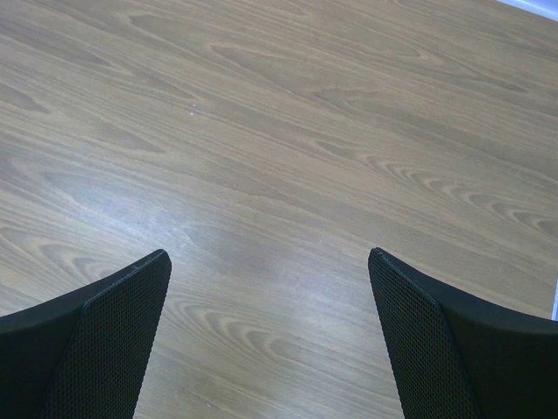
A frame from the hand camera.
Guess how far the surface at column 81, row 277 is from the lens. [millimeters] Estimated at 321 mm.
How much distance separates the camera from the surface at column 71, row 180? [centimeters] Roughly 34.8 cm.
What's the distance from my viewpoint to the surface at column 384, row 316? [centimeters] Estimated at 12.8 cm.
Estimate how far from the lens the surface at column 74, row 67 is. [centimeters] I'd estimate 38.8 cm.
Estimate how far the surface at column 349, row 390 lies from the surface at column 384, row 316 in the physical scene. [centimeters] That's roughly 21.6 cm.
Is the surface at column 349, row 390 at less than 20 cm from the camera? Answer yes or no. no
